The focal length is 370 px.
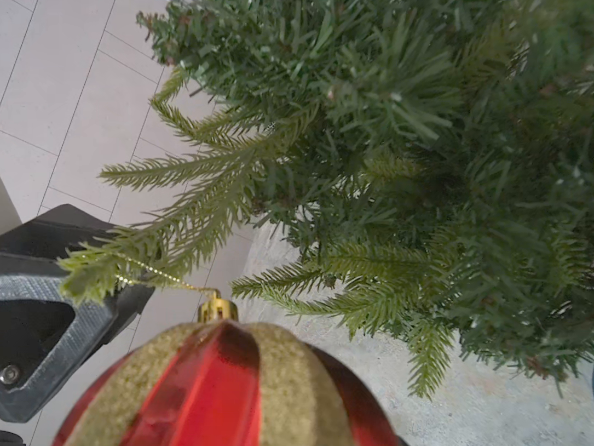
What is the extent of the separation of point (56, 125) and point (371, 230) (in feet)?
2.231

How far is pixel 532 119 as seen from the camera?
0.169 m

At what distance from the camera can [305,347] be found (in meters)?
0.083

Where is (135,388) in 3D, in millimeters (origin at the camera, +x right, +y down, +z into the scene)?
(-31, 29, 64)

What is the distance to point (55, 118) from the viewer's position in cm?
62.9

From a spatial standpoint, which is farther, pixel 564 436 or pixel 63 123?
pixel 63 123

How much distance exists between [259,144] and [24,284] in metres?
0.112

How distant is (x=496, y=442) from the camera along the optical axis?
0.379m

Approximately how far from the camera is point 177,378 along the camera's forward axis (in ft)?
0.215

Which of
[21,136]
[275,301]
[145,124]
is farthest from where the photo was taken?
[145,124]

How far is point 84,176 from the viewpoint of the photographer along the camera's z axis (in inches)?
26.25

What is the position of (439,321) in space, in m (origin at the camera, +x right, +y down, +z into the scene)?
(0.073, 0.049, 0.212)

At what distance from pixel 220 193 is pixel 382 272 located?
10.2 cm

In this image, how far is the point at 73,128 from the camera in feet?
2.124

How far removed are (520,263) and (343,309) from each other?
88 millimetres

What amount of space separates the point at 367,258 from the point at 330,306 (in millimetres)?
40

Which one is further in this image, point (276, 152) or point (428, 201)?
point (428, 201)

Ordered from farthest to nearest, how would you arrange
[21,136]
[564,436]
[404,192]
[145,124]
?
[145,124] → [21,136] → [564,436] → [404,192]

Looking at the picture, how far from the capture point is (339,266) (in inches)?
8.08

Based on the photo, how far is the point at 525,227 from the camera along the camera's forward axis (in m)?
0.165

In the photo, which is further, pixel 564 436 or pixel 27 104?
pixel 27 104

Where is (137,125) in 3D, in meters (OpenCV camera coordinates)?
(-0.330, -0.186, 0.713)

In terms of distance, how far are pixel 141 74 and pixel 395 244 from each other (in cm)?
68.4
